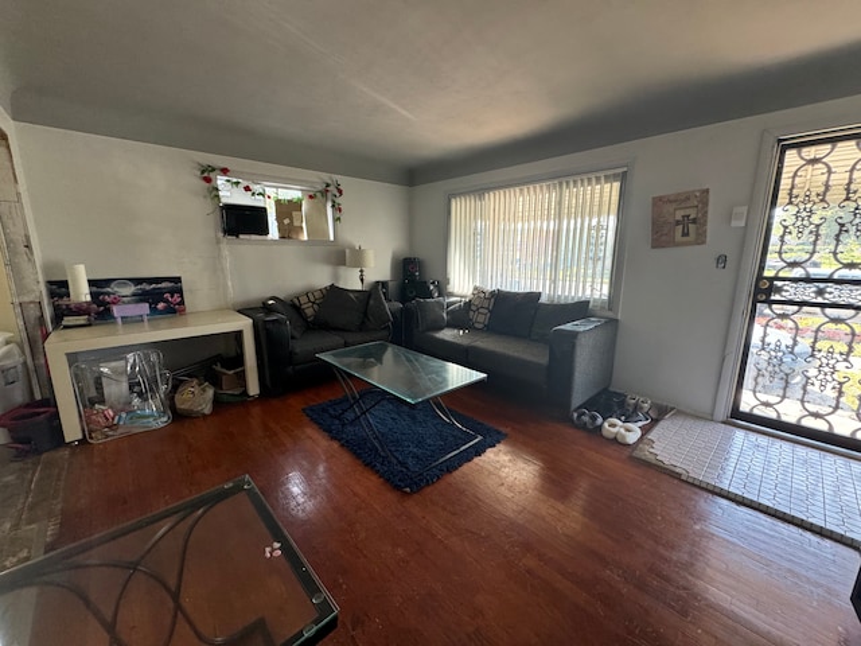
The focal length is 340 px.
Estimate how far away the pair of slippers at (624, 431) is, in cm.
238.7
